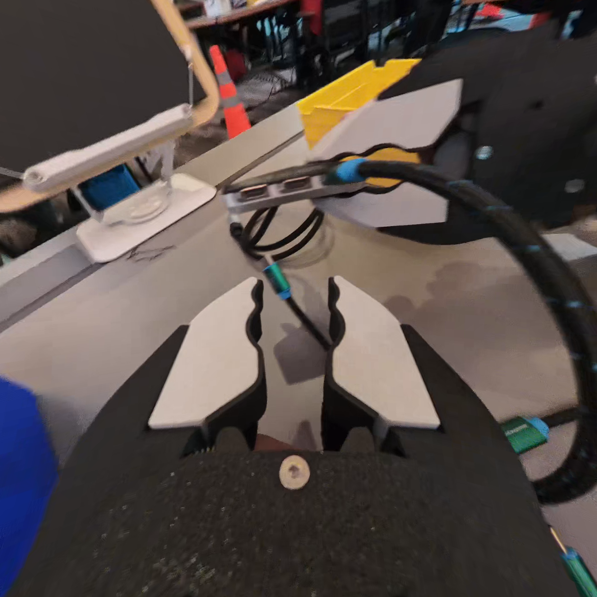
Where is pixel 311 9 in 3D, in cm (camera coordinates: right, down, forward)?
(10.9, -249.9, 216.5)

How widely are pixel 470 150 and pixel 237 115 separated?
6.548 ft

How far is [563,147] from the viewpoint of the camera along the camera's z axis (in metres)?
0.11

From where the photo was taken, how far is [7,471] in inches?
6.59

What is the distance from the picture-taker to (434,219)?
0.494ft

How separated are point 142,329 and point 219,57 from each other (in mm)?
1919

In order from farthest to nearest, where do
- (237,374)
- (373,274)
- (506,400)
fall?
(373,274)
(506,400)
(237,374)

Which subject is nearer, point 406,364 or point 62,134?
point 406,364

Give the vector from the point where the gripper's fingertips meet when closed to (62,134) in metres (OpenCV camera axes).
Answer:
(-0.261, -0.172, 0.135)

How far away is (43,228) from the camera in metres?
1.60

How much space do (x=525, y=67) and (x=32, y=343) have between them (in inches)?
19.35

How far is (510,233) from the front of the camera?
71 millimetres

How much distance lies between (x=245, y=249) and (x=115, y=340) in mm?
185

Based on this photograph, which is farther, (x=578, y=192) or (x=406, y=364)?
(x=578, y=192)

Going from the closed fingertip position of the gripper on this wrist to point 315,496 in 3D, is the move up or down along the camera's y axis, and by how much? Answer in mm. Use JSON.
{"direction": "down", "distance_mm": 46}

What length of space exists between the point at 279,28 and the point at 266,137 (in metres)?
4.70

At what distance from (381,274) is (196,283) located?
230 mm

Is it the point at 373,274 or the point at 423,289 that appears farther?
the point at 373,274

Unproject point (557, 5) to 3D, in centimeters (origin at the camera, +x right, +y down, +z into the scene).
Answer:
(101.4, -114.8, 98.2)

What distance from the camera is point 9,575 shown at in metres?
0.12

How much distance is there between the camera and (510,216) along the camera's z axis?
72mm

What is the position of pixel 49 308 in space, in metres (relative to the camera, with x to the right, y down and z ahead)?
(-0.337, 0.013, 0.340)

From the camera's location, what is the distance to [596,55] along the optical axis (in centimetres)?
9.9

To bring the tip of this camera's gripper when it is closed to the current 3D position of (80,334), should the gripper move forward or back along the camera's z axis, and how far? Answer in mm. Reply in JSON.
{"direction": "forward", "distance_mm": 158}

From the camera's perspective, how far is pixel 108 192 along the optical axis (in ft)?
5.53

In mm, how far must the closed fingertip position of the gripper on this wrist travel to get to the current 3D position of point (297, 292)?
142

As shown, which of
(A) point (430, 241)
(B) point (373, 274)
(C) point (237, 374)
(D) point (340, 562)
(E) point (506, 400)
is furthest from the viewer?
(B) point (373, 274)
